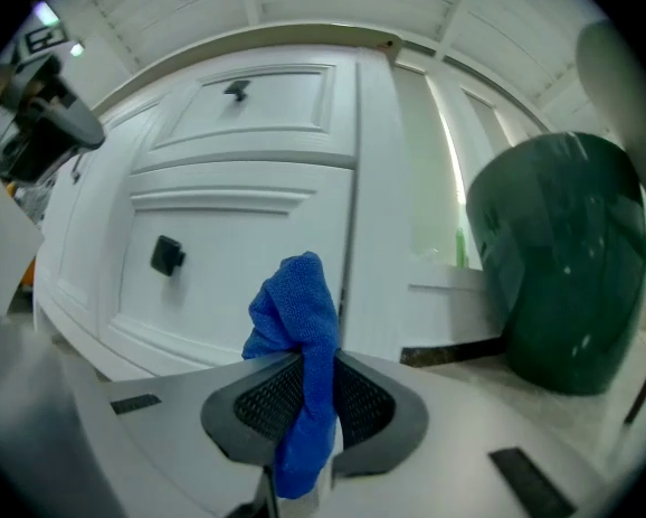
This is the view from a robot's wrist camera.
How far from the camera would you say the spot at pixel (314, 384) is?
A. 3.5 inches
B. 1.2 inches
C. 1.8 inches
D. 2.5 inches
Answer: A
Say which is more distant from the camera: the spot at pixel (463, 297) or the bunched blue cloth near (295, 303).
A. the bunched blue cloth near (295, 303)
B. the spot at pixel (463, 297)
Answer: B
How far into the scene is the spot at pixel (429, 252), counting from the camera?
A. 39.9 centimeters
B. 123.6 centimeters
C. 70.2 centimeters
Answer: C
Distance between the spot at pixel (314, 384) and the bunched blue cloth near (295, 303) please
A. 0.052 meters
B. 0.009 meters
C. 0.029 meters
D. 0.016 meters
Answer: A
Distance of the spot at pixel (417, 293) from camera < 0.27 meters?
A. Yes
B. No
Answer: B
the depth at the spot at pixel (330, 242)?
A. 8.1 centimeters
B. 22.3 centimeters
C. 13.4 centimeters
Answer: C
